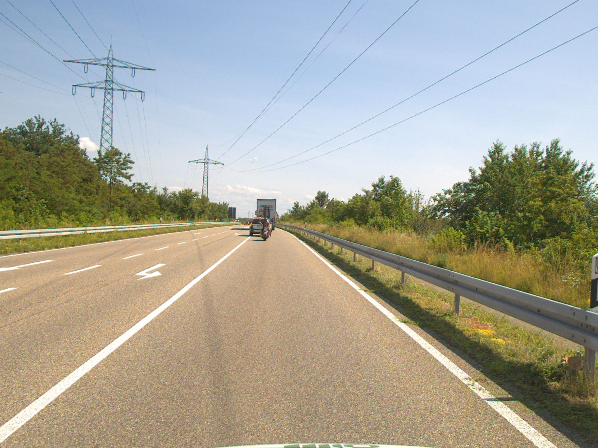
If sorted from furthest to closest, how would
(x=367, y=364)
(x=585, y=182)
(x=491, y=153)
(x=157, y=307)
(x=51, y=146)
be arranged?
(x=51, y=146) → (x=491, y=153) → (x=585, y=182) → (x=157, y=307) → (x=367, y=364)

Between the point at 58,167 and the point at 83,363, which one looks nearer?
the point at 83,363

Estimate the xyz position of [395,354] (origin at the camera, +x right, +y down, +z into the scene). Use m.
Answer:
(1.10, 1.42, 6.85)

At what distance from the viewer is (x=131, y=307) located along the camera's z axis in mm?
10146

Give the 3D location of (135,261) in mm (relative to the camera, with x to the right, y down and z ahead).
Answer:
(-5442, 1188, 20136)

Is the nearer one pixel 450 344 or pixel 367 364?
pixel 367 364

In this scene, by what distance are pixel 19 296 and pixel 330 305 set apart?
5832 millimetres

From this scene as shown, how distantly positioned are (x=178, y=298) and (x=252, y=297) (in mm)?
1405

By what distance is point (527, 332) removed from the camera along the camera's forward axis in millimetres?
8606

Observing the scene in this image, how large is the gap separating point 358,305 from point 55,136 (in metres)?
62.9

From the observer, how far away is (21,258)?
788 inches

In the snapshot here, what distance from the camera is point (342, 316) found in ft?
31.4

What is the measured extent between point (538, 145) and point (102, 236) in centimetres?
3231

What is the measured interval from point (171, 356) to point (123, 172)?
219 feet

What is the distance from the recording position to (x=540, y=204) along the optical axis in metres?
24.1

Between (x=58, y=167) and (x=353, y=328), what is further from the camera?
(x=58, y=167)

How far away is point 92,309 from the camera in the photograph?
9.88 meters

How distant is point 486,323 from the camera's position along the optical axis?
8544mm

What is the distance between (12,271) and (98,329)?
29.3ft

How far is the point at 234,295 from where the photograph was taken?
39.4ft

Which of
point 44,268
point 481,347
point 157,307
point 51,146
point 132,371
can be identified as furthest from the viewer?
point 51,146

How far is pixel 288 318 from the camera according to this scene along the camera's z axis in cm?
929

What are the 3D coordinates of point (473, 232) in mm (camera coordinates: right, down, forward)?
(6688, 293, 23153)
